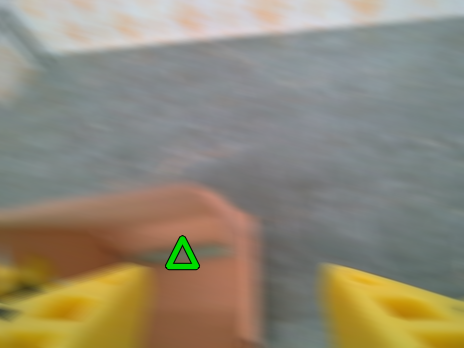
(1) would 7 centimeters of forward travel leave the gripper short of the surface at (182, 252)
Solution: Yes
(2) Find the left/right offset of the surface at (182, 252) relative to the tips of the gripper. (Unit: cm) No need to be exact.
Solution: Left by 5 centimeters
